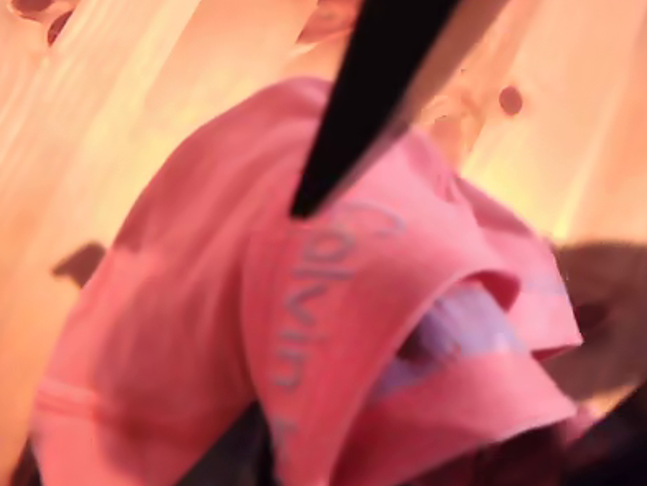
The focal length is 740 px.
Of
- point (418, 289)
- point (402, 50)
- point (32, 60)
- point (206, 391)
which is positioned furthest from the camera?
point (32, 60)

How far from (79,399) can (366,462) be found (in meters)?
0.084

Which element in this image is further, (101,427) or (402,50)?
(101,427)

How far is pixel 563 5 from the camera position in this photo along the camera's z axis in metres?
0.368

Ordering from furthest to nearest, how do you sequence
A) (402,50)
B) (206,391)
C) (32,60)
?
(32,60) > (206,391) > (402,50)

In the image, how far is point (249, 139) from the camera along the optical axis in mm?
147

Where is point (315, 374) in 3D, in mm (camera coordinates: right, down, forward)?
(-1, 17, 98)

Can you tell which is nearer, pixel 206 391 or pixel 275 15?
pixel 206 391

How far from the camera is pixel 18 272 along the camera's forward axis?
29.5 centimetres

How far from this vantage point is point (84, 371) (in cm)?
15.4

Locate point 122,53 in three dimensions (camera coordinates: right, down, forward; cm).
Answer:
(-8.8, -8.4, 32.6)

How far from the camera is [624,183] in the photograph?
1.139 ft

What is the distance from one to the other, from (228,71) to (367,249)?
24.1 centimetres

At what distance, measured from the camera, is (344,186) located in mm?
95

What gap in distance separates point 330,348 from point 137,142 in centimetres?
24.0

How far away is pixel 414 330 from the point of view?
4.04 inches

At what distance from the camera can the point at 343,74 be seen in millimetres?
83

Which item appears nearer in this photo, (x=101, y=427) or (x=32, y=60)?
(x=101, y=427)

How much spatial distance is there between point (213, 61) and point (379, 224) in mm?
236

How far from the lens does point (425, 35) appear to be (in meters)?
0.078

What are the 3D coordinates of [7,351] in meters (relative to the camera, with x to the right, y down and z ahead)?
(-0.125, 0.043, 0.287)

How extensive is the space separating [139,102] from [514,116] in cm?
16.8

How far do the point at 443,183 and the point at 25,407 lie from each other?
8.38 inches
